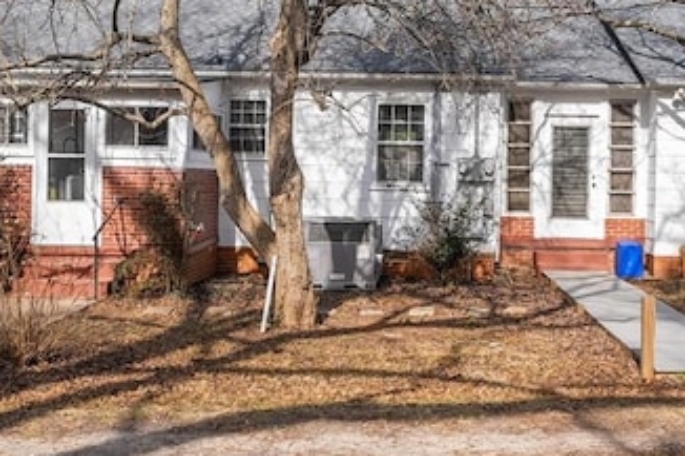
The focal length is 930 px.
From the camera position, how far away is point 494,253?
1442cm

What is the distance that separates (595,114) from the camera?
14.8 metres

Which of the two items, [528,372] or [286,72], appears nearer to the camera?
[528,372]

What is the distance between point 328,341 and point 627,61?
852cm

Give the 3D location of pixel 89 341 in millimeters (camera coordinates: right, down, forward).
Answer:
(-2528, 1127, 9592)

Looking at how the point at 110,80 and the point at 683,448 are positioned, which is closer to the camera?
the point at 683,448

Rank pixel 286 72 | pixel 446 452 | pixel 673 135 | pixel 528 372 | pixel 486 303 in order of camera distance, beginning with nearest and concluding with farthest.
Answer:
pixel 446 452, pixel 528 372, pixel 286 72, pixel 486 303, pixel 673 135

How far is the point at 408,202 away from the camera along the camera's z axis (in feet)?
47.6

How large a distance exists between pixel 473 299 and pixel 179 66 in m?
4.96

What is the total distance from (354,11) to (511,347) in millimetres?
9068

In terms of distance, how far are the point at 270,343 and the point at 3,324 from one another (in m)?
2.49

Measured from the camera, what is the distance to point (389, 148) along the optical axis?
577 inches

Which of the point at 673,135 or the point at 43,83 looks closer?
the point at 43,83

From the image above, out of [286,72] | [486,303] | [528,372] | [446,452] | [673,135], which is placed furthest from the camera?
[673,135]

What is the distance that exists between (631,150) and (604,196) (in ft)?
2.90

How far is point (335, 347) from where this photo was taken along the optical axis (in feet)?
30.1

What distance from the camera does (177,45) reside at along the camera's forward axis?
10036 millimetres

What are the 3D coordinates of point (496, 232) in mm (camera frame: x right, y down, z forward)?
(2417, 64, 14424)

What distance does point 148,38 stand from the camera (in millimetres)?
9848

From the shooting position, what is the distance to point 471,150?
14422mm

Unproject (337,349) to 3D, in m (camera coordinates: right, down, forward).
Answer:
(-0.04, 1.17, 9.08)

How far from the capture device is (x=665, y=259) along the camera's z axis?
14553mm

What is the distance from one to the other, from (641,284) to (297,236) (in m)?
6.01
